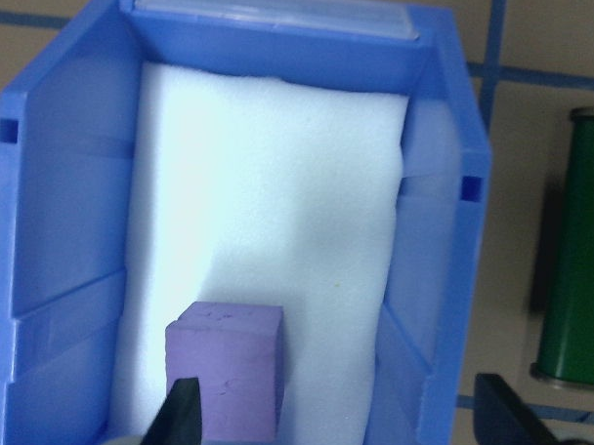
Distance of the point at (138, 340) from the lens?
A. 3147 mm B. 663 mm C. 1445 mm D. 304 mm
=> D
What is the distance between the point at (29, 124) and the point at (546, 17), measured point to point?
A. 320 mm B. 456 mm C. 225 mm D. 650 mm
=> A
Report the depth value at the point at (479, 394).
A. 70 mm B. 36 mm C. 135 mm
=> C
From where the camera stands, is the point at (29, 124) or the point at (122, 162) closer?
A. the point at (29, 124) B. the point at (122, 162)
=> A
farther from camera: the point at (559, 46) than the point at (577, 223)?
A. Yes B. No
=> A
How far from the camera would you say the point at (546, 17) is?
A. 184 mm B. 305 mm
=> B
